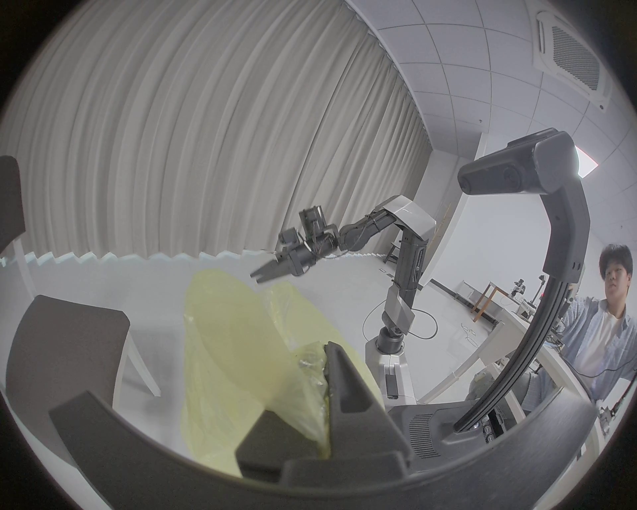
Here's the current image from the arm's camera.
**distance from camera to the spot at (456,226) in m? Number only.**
2.79

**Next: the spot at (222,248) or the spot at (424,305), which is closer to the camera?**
spot at (222,248)

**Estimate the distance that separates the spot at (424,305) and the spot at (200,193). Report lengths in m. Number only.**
2.85

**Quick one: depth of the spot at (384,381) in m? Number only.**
0.42

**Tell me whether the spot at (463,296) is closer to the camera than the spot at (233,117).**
No

